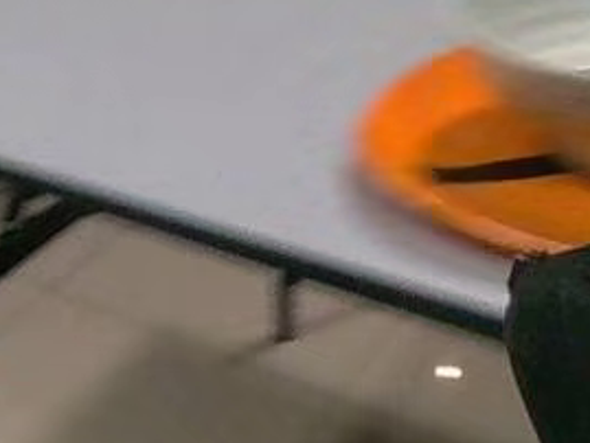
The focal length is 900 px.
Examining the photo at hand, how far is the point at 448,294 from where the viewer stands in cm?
34.6

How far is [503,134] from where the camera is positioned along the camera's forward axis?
404 millimetres

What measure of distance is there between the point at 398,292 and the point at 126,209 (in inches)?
5.52

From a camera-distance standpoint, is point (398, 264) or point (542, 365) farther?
point (398, 264)

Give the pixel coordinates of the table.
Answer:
(174,53)

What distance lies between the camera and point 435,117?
1.366ft

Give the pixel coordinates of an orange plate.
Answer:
(494,213)

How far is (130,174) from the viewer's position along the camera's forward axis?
1.445ft

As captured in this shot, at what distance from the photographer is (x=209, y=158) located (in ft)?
1.463

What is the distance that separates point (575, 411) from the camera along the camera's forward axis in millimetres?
89

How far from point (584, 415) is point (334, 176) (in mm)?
335

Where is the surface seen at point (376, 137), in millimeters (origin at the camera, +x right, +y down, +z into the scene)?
(34, -37, 397)

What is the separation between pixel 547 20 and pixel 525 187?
0.099 metres

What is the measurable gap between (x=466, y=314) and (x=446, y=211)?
0.044 m

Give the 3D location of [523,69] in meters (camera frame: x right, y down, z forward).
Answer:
(0.082, -0.056, 0.341)

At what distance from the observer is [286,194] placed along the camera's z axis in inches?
16.18

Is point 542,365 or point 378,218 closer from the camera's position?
point 542,365

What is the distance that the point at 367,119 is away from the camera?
16.00 inches
